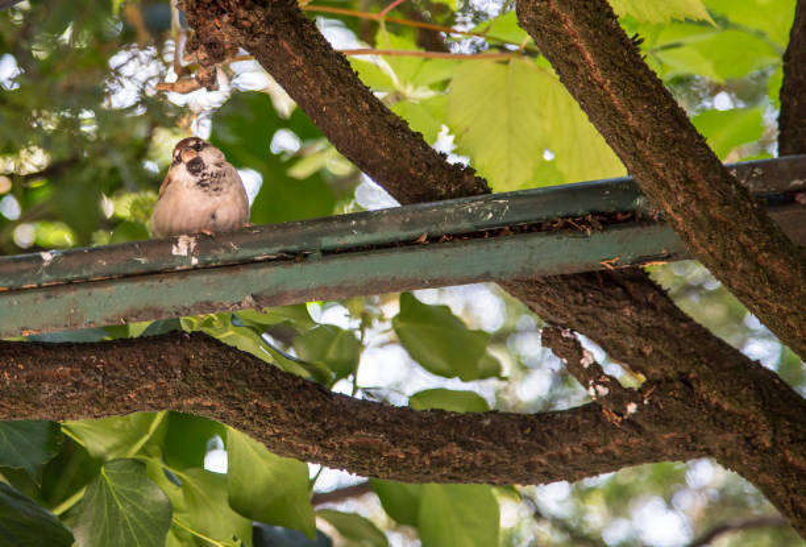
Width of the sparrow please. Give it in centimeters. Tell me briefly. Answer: The physical width of the sparrow comes out to 6.8 centimeters.
